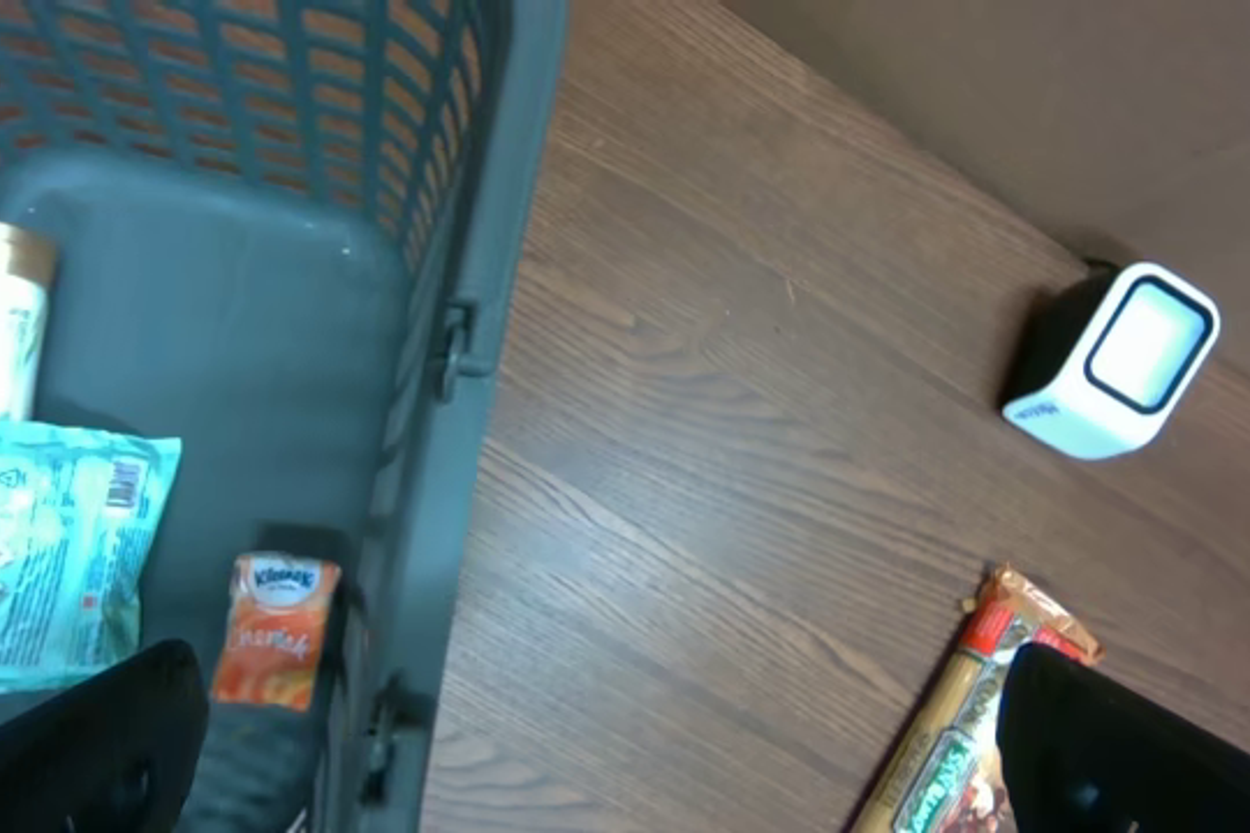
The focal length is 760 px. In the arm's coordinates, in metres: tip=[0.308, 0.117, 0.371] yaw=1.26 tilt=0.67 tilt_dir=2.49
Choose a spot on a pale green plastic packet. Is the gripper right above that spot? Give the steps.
Pale green plastic packet: pixel (75, 482)
Where the gripper would land: (426, 573)
Offset right in the picture ≈ -0.175 m
Offset up in the picture ≈ 0.046 m
Picture right, in the arm's axes = (cos(yaw), sin(yaw)) = (cos(1.26), sin(1.26)) = (0.306, 0.952)
Picture up, in the arm's axes = (-sin(yaw), cos(yaw)) = (-0.952, 0.306)
Move = offset right * picture right + offset up * picture up = -0.175 * (0.306, 0.952) + 0.046 * (-0.952, 0.306) = (-0.097, -0.153) m
Target = tip + move = (0.308, 0.117) + (-0.097, -0.153) = (0.211, -0.036) m
Distance to move = sqrt((-0.097)^2 + (-0.153)^2) = 0.181 m
Lined up (within 0.02 m)? 0.181 >= 0.02, so no
